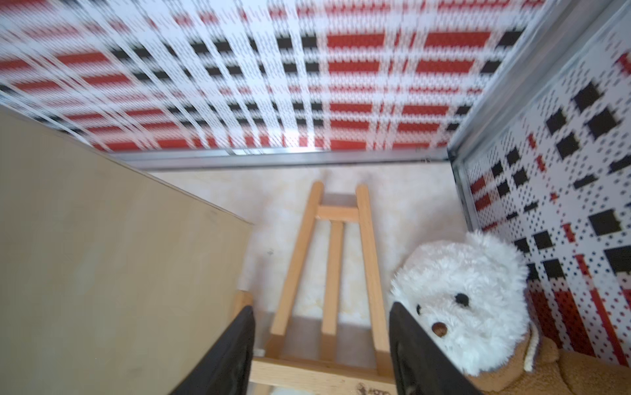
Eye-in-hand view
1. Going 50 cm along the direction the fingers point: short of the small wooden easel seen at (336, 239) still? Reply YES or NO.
NO
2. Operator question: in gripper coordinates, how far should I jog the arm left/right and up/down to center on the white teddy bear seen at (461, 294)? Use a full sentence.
Aligning the claw with the white teddy bear seen at (461, 294) in the gripper's frame takes 5.6 in right and 3.8 in down.
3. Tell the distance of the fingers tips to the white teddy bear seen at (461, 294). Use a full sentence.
The distance separating the white teddy bear seen at (461, 294) from the fingertips is 7.7 in.
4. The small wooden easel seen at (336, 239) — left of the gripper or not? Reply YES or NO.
NO
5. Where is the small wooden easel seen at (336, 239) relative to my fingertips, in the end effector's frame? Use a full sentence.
Measured from the fingertips in the tool frame, the small wooden easel seen at (336, 239) lies 1.0 in right, 4.5 in down and 8.1 in forward.
